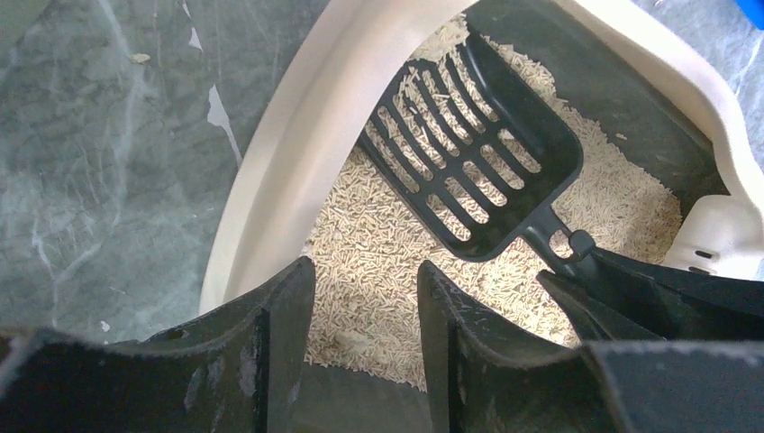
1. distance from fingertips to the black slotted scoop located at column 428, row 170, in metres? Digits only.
0.108
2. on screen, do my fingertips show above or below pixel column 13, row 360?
above
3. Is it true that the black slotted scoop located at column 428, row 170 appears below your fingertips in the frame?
no
